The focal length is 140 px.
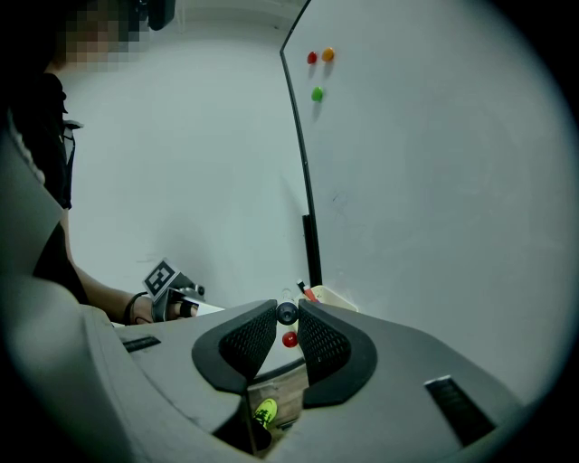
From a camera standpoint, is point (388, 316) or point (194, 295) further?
point (194, 295)

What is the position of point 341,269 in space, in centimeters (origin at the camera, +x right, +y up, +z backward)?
(9.2, -6.9, -23.3)

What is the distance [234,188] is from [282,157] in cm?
32.5

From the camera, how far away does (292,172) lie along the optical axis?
75.4 centimetres

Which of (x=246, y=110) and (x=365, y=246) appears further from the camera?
(x=246, y=110)

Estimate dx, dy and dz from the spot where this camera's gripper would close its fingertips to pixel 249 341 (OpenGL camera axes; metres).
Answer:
(-0.016, -0.010, 0.043)

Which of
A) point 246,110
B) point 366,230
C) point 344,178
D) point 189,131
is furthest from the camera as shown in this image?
point 246,110

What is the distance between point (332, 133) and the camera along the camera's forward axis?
19.0 centimetres

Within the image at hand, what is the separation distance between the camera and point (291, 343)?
0.202 metres

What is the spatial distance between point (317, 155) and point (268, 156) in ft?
1.823

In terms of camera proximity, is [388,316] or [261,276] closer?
[388,316]

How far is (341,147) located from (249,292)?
73.5 cm

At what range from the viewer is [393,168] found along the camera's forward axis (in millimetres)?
121

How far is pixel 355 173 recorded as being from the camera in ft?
0.558

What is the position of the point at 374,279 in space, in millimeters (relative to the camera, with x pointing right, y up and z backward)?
(118, -69, -168)

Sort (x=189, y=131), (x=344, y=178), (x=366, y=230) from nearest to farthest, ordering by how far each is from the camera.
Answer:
(x=366, y=230) → (x=344, y=178) → (x=189, y=131)

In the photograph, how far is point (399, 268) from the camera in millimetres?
132

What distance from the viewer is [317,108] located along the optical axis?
20.2 cm

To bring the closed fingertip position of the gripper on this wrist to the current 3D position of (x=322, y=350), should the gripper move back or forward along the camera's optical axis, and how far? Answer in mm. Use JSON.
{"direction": "back", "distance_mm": 45}

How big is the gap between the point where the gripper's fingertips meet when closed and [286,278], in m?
0.690

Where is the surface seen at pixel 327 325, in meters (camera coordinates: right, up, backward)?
(0.020, -0.051, -0.063)

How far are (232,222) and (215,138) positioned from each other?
451 millimetres

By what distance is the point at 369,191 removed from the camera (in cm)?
15.7

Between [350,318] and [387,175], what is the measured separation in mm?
149

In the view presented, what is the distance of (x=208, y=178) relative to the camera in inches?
22.93

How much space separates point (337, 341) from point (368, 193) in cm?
16.6

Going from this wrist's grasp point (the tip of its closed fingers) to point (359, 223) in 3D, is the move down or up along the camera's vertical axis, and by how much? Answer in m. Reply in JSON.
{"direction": "up", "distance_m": 0.063}
